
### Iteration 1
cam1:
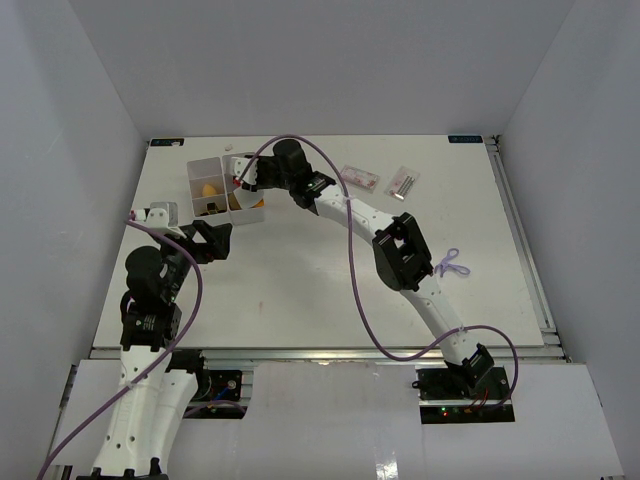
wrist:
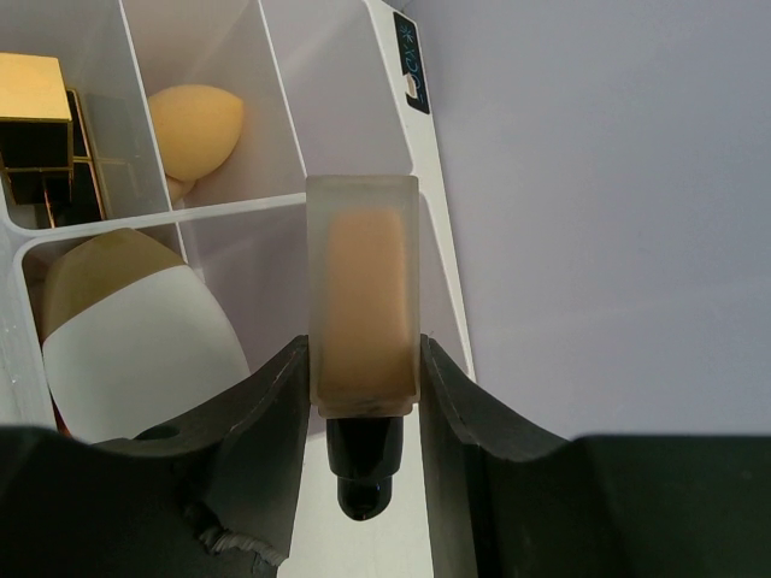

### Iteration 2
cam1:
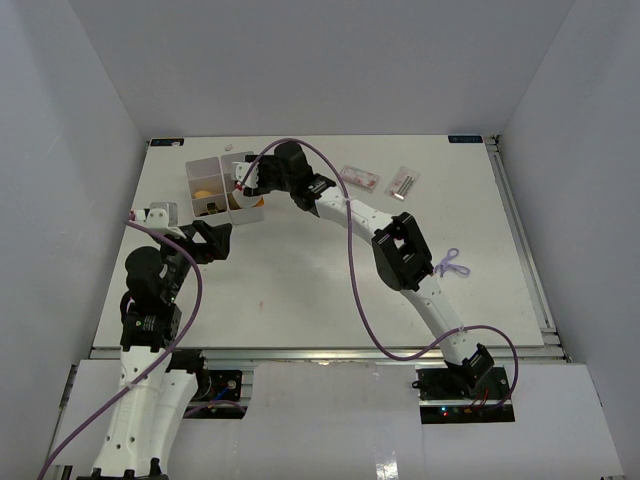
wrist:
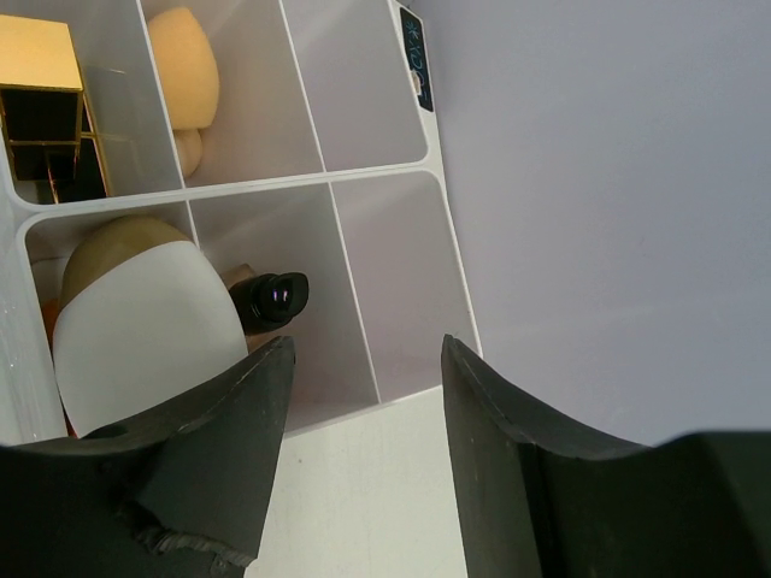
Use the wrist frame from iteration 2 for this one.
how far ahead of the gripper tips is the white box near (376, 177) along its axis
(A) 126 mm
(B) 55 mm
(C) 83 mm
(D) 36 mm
C
